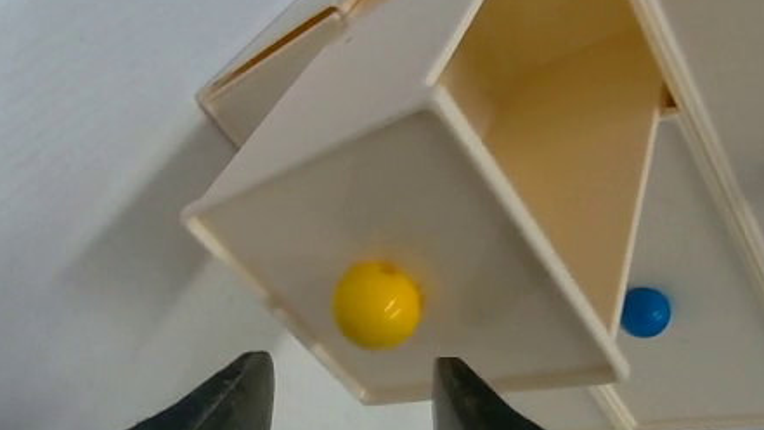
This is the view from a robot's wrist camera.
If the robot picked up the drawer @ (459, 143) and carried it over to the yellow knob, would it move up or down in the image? down
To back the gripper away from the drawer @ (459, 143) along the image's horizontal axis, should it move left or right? left
